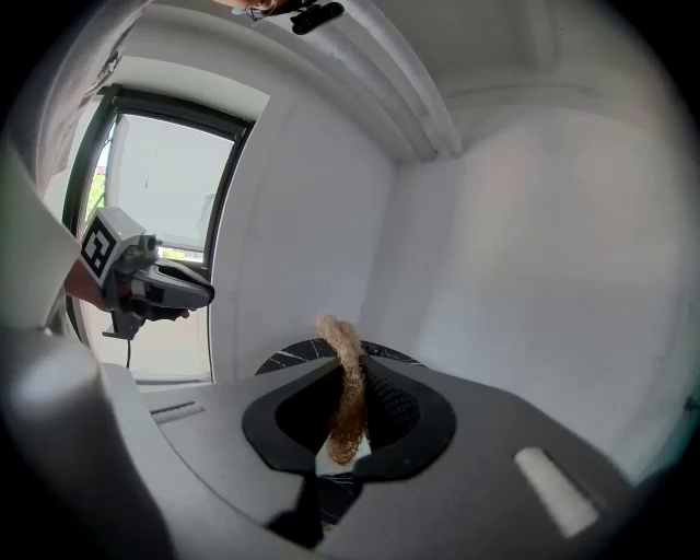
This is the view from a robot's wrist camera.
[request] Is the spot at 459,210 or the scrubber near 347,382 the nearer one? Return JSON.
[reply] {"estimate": "scrubber near 347,382"}
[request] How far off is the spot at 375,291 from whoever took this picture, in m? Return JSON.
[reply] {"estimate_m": 1.307}
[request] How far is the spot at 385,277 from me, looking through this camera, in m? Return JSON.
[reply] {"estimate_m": 1.255}
